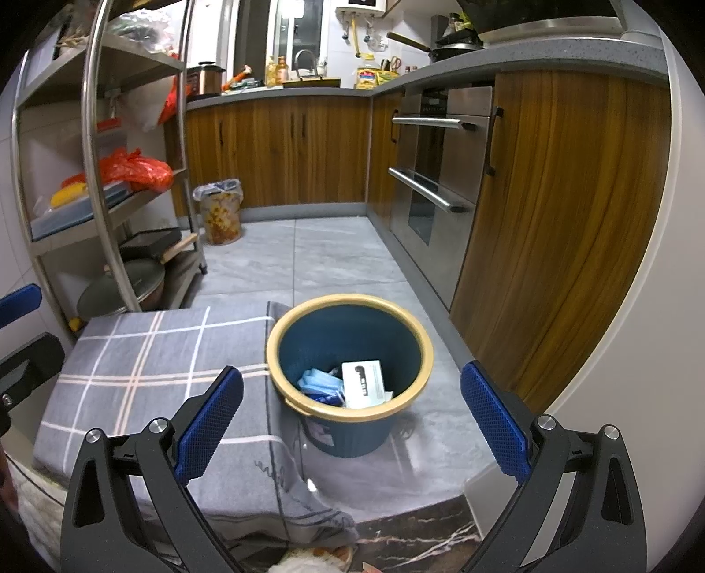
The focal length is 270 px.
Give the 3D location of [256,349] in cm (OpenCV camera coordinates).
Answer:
(-16.4, 9.9, 42.9)

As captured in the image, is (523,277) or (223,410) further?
(523,277)

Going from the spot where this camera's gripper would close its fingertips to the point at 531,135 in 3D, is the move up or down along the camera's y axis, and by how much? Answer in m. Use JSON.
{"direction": "up", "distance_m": 0.307}

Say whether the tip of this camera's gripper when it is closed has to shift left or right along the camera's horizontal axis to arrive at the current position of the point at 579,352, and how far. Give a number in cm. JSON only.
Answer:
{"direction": "right", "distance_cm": 34.0}

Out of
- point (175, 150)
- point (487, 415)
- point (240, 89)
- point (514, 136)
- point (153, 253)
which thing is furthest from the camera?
point (240, 89)

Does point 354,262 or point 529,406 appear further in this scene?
point 354,262

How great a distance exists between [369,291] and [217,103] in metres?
1.283

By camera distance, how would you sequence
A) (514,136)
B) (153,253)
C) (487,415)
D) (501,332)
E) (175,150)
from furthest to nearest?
1. (175,150)
2. (153,253)
3. (501,332)
4. (514,136)
5. (487,415)

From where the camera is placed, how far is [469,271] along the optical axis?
61.0cm

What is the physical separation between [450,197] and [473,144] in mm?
170

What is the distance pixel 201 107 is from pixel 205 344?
4.566 ft

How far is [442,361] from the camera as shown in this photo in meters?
0.725

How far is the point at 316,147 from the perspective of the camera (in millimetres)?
1350

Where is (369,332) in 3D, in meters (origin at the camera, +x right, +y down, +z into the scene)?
(0.030, 0.082, 0.530)

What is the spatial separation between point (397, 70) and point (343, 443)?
2.003 meters

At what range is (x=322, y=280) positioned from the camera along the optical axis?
1.040 metres

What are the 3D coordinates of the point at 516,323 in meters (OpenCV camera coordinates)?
(0.313, 0.062, 0.452)

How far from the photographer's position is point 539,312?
391 millimetres

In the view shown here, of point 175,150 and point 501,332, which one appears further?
point 175,150

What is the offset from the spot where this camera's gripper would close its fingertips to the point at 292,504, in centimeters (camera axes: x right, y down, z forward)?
(-7.4, 21.6, 11.3)

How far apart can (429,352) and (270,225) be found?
1355 mm

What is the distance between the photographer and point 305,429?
440 millimetres

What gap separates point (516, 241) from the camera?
1.438 ft

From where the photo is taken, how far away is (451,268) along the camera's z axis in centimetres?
70.0

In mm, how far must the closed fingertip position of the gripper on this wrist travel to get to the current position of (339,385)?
391

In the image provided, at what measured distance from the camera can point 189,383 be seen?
358mm

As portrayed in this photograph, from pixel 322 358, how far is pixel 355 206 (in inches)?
48.88
